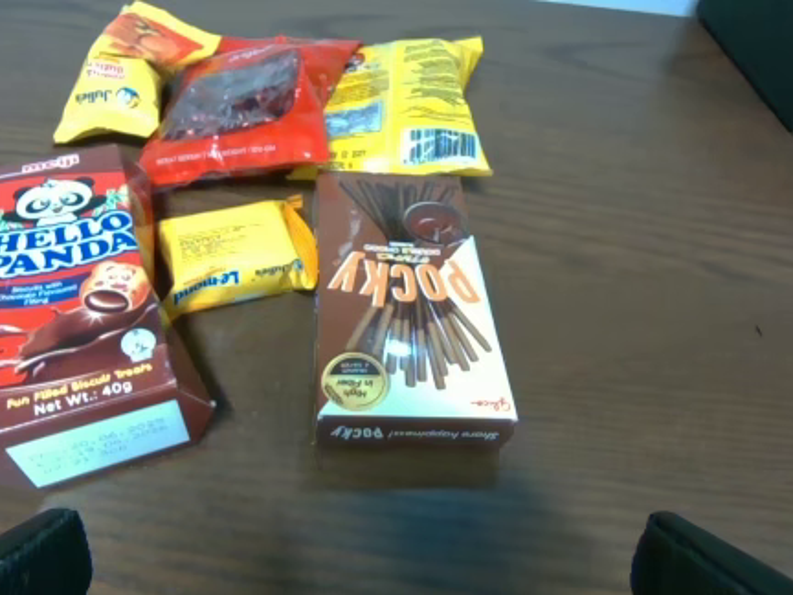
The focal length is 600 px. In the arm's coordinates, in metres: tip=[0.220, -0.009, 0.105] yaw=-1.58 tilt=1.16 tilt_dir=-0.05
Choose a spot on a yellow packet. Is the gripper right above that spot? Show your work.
Yellow packet: at (239, 248)
Spot straight below the gripper: below the image
Gap right in the image ≈ -0.045 m
Gap up in the image ≈ 0.165 m
Image right, in the arm's axes = (cos(yaw), sin(yaw)) = (cos(-1.58), sin(-1.58)) = (-0.009, -1.000)
Image up, in the arm's axes = (-sin(yaw), cos(yaw)) = (1.000, -0.009)
Move = gap right · image right + gap up · image up = -0.045 · (-0.009, -1.000) + 0.165 · (1.000, -0.009) = (0.165, 0.044) m
Goal = tip + move = (0.220, -0.009) + (0.165, 0.044) = (0.385, 0.035) m
Length of the move = √(0.165² + 0.044²) = 0.171 m
Lined up (within 0.02 m)? 0.171 ≥ 0.02, so no
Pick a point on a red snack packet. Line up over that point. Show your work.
Red snack packet: at (245, 116)
Spot straight below the gripper: below the image
Gap right in the image ≈ -0.052 m
Gap up in the image ≈ 0.254 m
Image right, in the arm's axes = (cos(yaw), sin(yaw)) = (cos(-1.58), sin(-1.58)) = (-0.009, -1.000)
Image up, in the arm's axes = (-sin(yaw), cos(yaw)) = (1.000, -0.009)
Move = gap right · image right + gap up · image up = -0.052 · (-0.009, -1.000) + 0.254 · (1.000, -0.009) = (0.254, 0.050) m
Goal = tip + move = (0.220, -0.009) + (0.254, 0.050) = (0.474, 0.041) m
Length of the move = √(0.254² + 0.050²) = 0.259 m
Lined up before the move (within 0.02 m)? 0.259 ≥ 0.02, so no
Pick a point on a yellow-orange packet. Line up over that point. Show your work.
Yellow-orange packet: at (145, 39)
Spot straight below the gripper: below the image
Gap right in the image ≈ -0.125 m
Gap up in the image ≈ 0.338 m
Image right, in the arm's axes = (cos(yaw), sin(yaw)) = (cos(-1.58), sin(-1.58)) = (-0.009, -1.000)
Image up, in the arm's axes = (-sin(yaw), cos(yaw)) = (1.000, -0.009)
Move = gap right · image right + gap up · image up = -0.125 · (-0.009, -1.000) + 0.338 · (1.000, -0.009) = (0.339, 0.122) m
Goal = tip + move = (0.220, -0.009) + (0.339, 0.122) = (0.559, 0.113) m
Length of the move = √(0.339² + 0.122²) = 0.360 m
Lined up before the move (within 0.02 m)? 0.360 ≥ 0.02, so no
